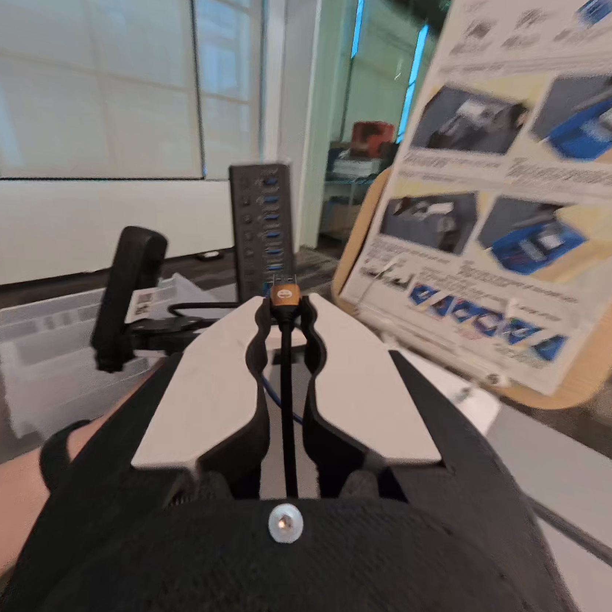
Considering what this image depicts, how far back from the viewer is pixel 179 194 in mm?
2780

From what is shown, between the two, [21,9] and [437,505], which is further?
[21,9]

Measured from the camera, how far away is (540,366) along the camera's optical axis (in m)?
0.332

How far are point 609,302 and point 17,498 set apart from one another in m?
0.534

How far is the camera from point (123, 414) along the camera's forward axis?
0.071 meters

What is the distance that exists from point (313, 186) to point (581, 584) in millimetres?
3711

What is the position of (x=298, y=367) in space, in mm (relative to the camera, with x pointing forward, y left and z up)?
(539, 19, -114)

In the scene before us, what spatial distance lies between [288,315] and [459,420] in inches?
3.08

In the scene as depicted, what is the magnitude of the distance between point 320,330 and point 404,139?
16.98 inches

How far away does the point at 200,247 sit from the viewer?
3.113 metres

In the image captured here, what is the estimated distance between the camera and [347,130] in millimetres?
4196

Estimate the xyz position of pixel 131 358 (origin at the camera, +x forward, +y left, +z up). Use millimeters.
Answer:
(248, 155, -47)

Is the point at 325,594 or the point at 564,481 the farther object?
the point at 564,481

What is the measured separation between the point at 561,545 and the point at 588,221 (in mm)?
343

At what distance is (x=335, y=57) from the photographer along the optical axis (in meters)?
3.052

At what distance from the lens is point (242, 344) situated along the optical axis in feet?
0.314

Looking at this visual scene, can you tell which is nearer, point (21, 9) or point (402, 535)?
point (402, 535)

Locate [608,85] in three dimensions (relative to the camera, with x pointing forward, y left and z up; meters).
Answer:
(0.312, -0.286, 0.210)

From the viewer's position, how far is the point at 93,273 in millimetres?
2496

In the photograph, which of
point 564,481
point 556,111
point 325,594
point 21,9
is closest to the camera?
point 325,594

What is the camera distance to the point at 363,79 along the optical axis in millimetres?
4065

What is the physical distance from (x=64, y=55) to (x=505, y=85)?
2850 mm

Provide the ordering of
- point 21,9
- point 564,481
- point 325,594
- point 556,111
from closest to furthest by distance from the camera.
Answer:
point 325,594 → point 556,111 → point 564,481 → point 21,9
